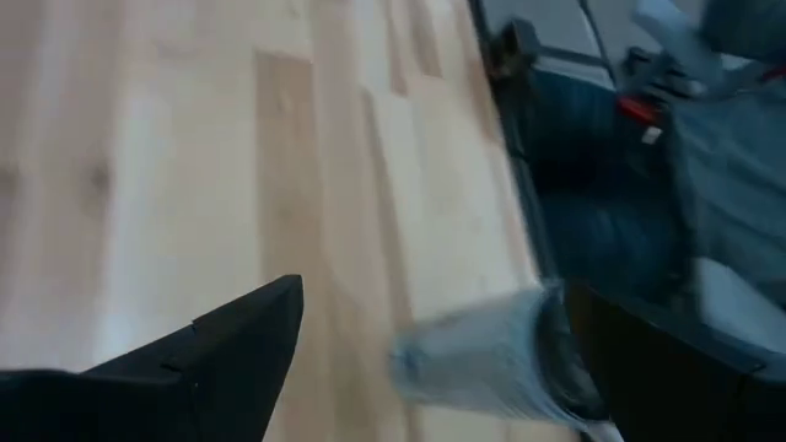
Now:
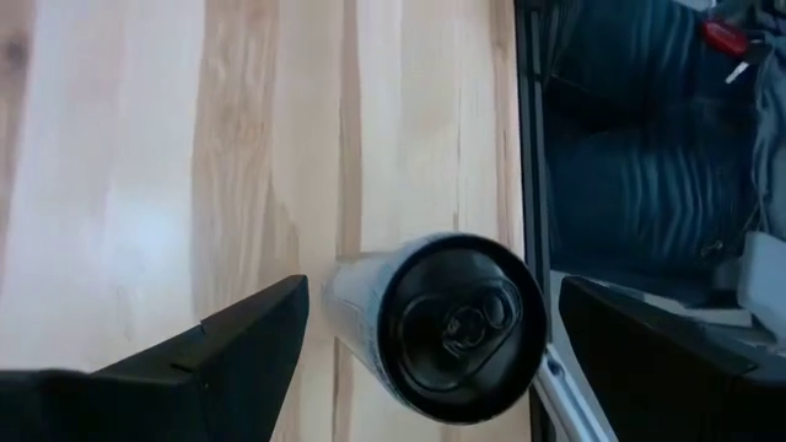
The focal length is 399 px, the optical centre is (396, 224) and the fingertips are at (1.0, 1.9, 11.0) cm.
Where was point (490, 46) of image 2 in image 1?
[482, 135]
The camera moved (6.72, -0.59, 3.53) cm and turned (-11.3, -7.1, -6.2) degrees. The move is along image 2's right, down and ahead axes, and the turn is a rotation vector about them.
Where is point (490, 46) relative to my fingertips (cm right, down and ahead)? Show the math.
Same point in image 1: (482, 135)
Lens distortion: small
With the camera's turn undone = (482, 135) rotated by (11.3, 7.1, 6.2) degrees = (558, 56)
Disparity in x = 558 − 490 = 68 px
Pixels from centre = 558 − 396 = 162 px
Depth = (focal length × move right − pixels from centre × move ahead) ÷ disparity = (399 × 6.72 − 162 × 3.53) ÷ 68 = (2681.28 − 571.86) ÷ 68 = 2109.42 ÷ 68 = 31.0 cm
Right of the camera ≈ 7.4 cm
Down from the camera ≈ -14.0 cm
From the fingertips = (right, down, depth) − fingertips = (7.4, -14.0, 31.0) − (1.0, 1.9, 11.0) = (6.4, -15.9, 20.0) cm
Is that point where the fingertips would close? no
